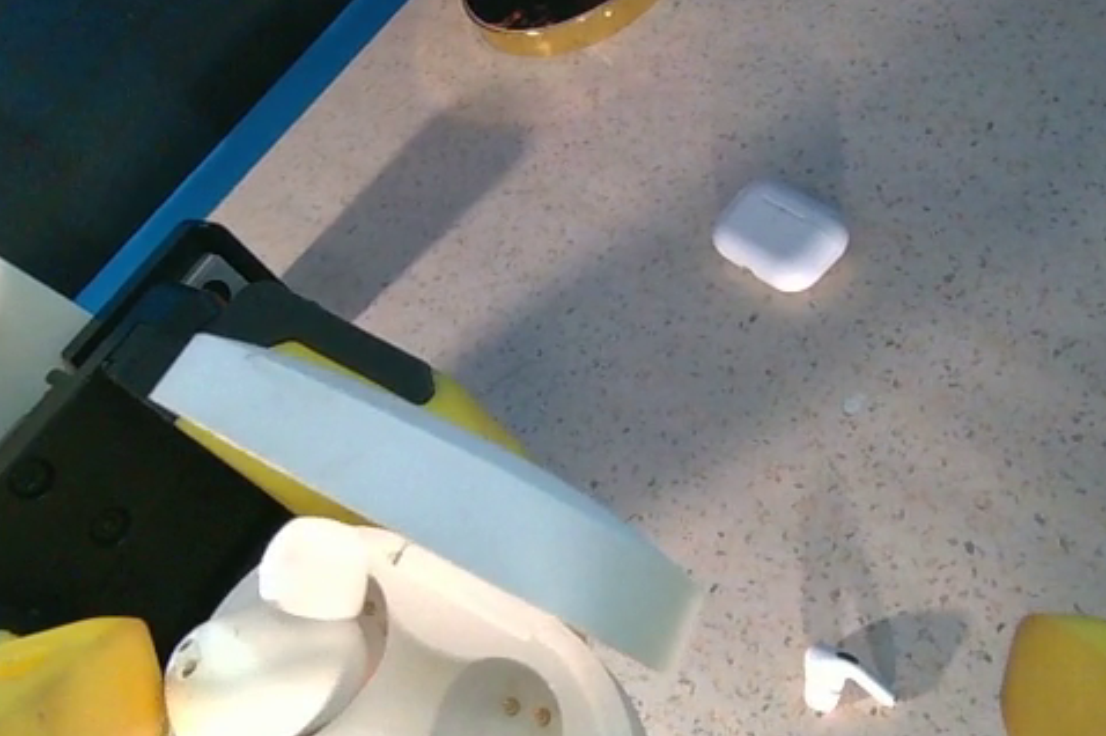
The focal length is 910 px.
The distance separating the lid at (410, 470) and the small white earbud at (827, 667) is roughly 27.7 centimetres.
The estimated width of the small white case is 5.6 centimetres.
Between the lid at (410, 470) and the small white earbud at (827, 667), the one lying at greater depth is the small white earbud.
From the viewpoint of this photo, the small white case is 41.3 centimetres away.
